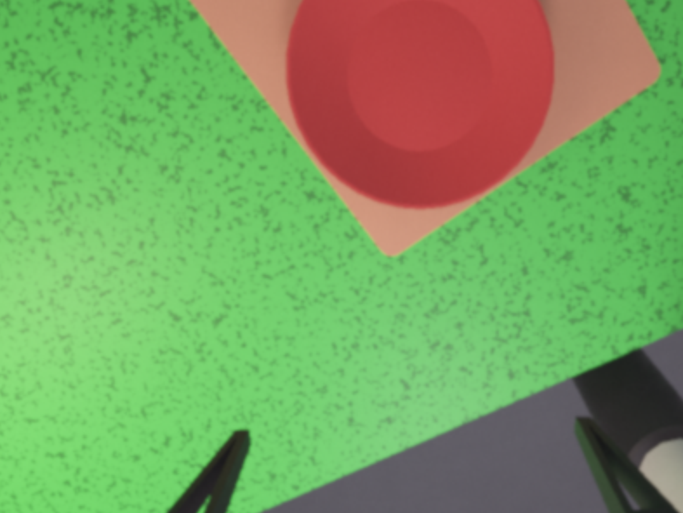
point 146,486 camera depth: 55.2 centimeters
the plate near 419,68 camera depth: 38.9 centimeters
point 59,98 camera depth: 43.7 centimeters
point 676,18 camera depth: 35.9 centimeters
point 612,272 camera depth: 42.7 centimeters
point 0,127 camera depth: 45.1 centimeters
